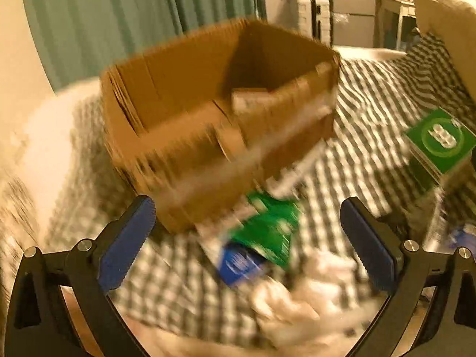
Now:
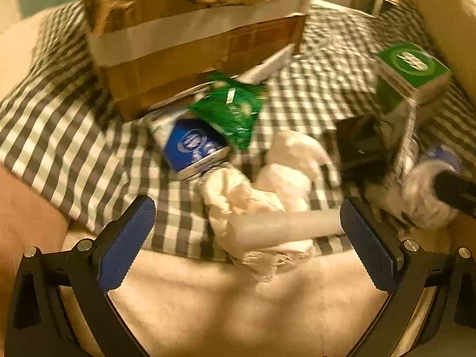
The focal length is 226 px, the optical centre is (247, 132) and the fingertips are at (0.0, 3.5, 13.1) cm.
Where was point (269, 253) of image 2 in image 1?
[304, 345]
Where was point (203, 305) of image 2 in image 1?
out of view
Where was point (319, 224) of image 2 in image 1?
[343, 324]
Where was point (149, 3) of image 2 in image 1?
[179, 162]
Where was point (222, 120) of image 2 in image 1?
[263, 244]
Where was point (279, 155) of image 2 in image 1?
[312, 274]
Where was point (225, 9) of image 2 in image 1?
[253, 144]
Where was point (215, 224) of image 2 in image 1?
[262, 323]
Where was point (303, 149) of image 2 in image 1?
[332, 269]
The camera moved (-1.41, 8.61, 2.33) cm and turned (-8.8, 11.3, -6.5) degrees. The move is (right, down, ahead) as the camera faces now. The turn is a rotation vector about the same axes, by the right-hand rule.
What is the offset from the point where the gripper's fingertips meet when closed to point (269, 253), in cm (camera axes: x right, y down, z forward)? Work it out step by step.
Match in image 1: (304, 345)
Lens distortion: too large to triangulate
Estimated depth ≈ 13.2 cm
Right of the camera ≈ 1.4 cm
Down from the camera ≈ 7.9 cm
From the fingertips = (right, down, depth) − fingertips = (1.4, 7.9, 13.2) − (0.0, 3.5, 13.1) = (1.4, 4.4, 0.1) cm
Would the fingertips close on that exact spot? no
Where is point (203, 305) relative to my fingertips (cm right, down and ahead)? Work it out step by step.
Match in image 1: out of view, so can't triangulate
Estimated depth ≈ 12.0 cm
Right of the camera ≈ -3.0 cm
Down from the camera ≈ 11.9 cm
From the fingertips = (right, down, depth) − fingertips = (-3.0, 11.9, 12.0) − (0.0, 3.5, 13.1) = (-3.0, 8.4, -1.1) cm
Would the fingertips close on that exact spot? no
